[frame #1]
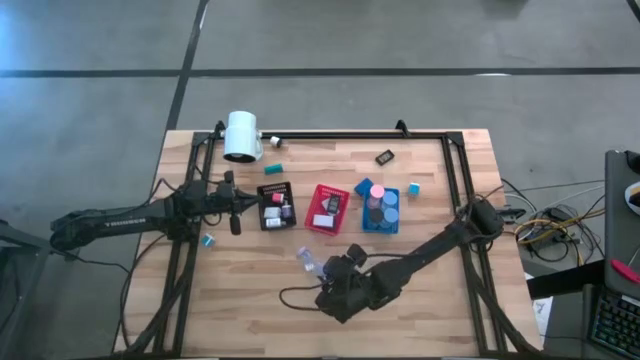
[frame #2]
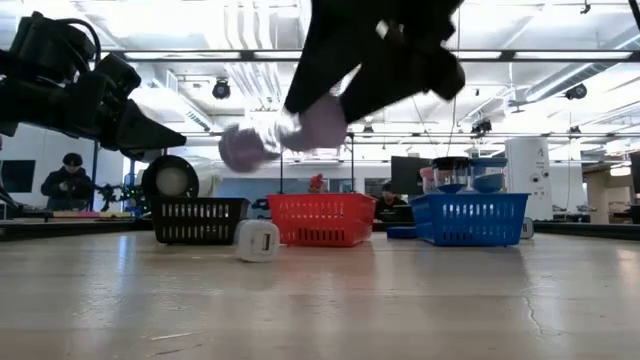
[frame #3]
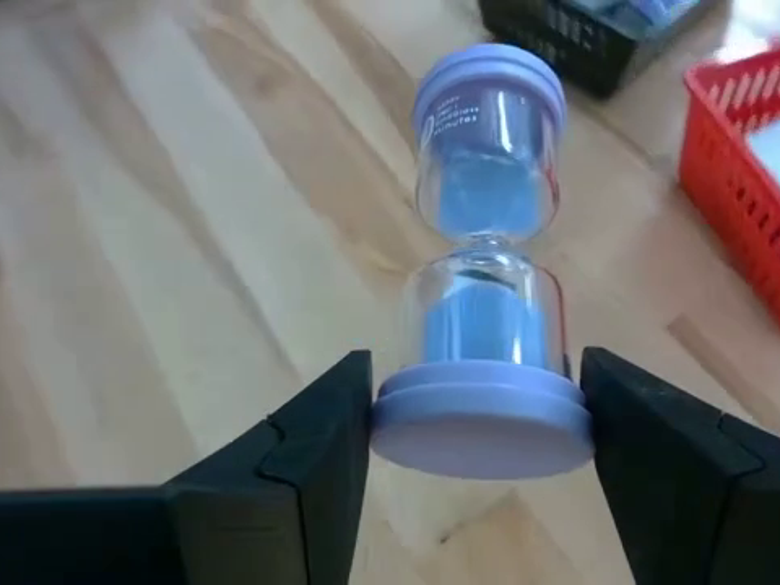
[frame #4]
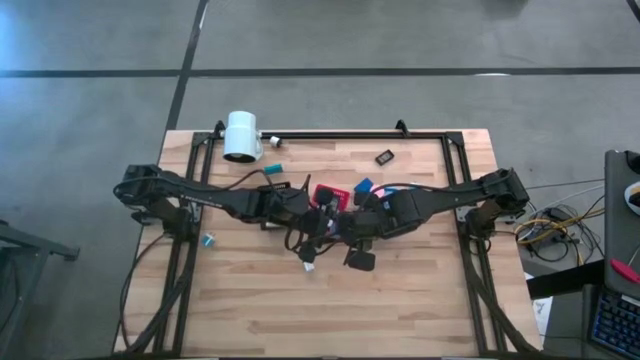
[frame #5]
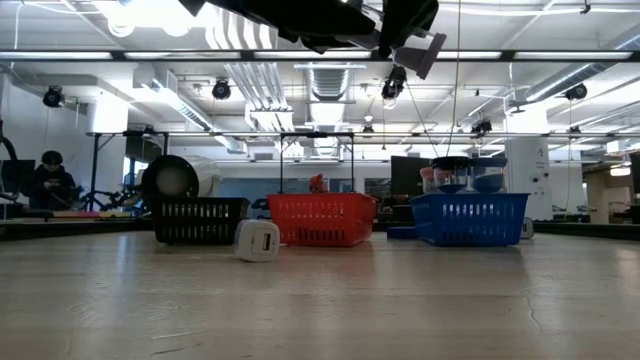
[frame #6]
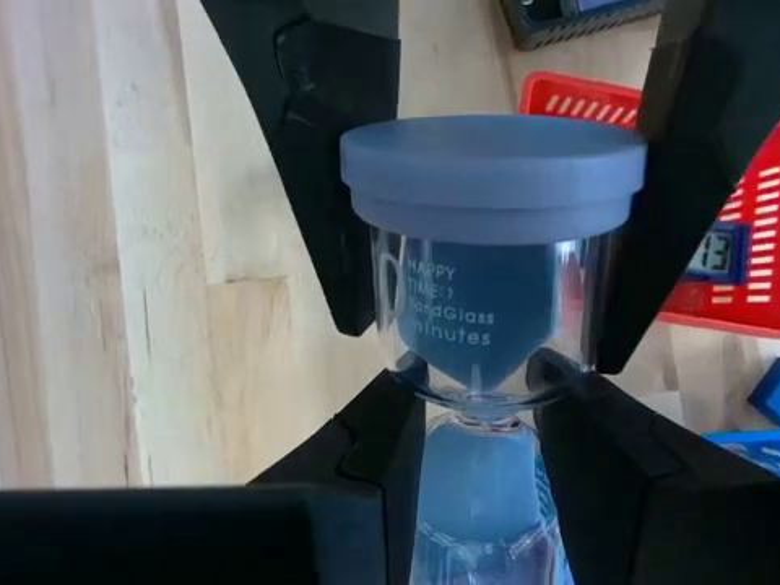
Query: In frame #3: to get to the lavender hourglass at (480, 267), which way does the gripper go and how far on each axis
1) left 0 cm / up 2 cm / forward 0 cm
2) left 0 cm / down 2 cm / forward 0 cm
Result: 1)
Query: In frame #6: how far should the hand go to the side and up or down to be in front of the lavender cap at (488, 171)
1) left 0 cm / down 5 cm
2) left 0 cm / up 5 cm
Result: 2)
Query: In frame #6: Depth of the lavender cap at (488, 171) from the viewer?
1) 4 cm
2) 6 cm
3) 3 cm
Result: 2)
